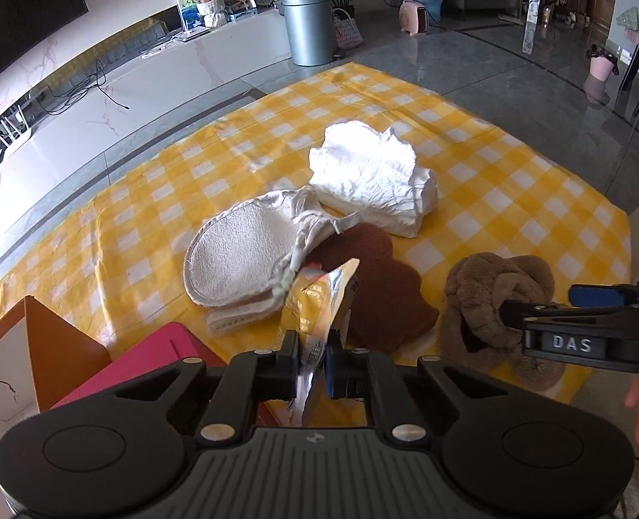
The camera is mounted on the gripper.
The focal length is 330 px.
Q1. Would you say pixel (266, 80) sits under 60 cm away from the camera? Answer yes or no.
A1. no

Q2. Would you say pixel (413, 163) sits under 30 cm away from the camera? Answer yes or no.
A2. yes

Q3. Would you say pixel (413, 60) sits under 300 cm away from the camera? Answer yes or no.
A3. yes

